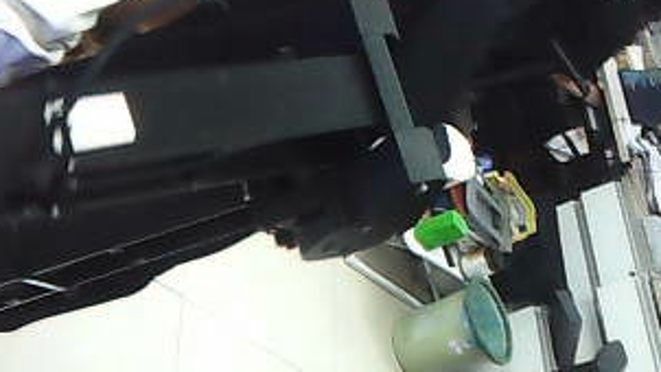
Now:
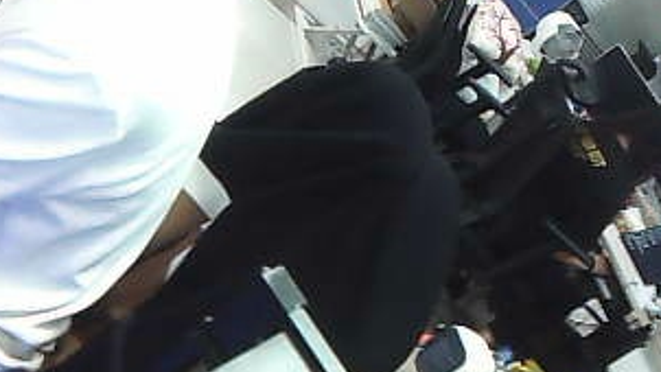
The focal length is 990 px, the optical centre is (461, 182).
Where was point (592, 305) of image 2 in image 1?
[572, 135]
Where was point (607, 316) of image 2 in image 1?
[588, 147]
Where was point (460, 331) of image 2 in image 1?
[449, 131]
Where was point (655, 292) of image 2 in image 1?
[640, 132]
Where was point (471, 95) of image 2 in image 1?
out of view
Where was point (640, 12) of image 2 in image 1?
out of view
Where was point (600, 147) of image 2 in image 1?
out of view
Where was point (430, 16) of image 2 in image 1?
out of view
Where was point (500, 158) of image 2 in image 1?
out of view
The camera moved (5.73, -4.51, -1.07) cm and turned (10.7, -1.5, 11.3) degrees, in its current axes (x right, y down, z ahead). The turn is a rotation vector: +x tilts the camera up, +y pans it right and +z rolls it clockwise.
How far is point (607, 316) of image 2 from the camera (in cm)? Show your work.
In image 1: (588, 147)
Lens distortion: small
Without the rotation = (588, 147) rotated by (-10.7, 1.5, -11.3) degrees = (624, 305)
Shift in x = 624 - 607 = 17 px
Pixels from centre = 624 - 461 = 163 px
Depth = (focal length · move right - pixels from centre · move ahead) / shift = (990 · 5.73 - 163 · (-1.07)) / 17 = (5672.7 - (-174.41)) / 17 = 5847.11 / 17 = 343.9 cm
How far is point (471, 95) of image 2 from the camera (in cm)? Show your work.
In image 1: out of view, so can't triangulate
Depth ≈ 377.9 cm
